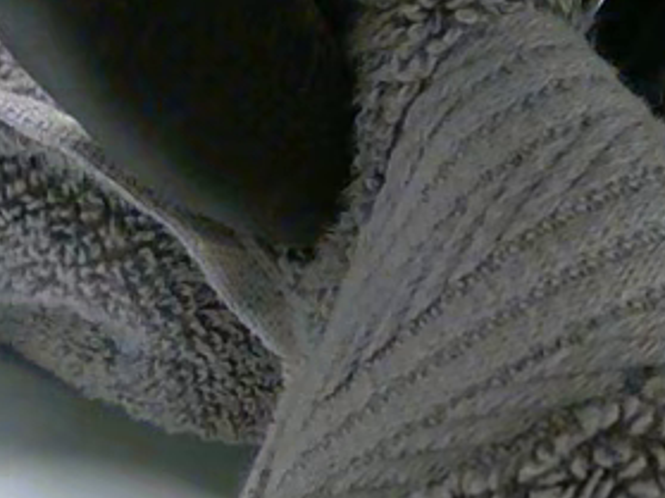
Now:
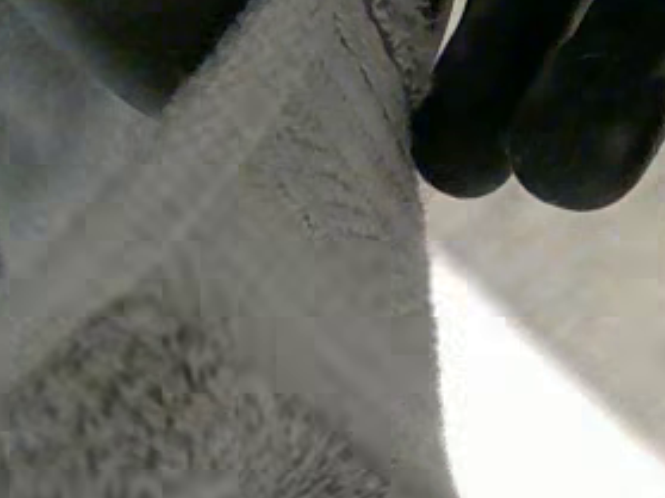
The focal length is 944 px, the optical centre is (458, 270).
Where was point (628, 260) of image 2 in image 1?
out of view
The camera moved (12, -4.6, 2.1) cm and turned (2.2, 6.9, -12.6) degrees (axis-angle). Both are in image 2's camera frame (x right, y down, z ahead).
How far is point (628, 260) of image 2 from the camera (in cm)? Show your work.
Same point in image 1: out of view, so can't triangulate
Depth ~ 64.2 cm
